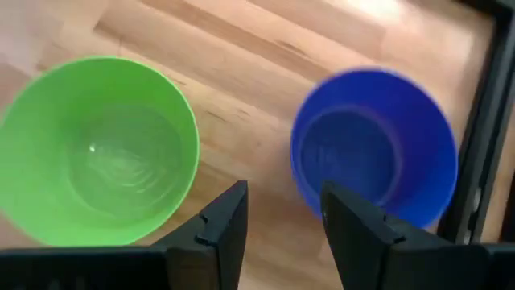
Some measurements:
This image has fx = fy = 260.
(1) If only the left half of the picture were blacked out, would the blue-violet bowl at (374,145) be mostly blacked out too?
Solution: No
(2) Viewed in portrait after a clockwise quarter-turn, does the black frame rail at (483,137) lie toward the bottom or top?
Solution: Bottom
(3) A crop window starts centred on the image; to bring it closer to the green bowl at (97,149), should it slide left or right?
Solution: Left
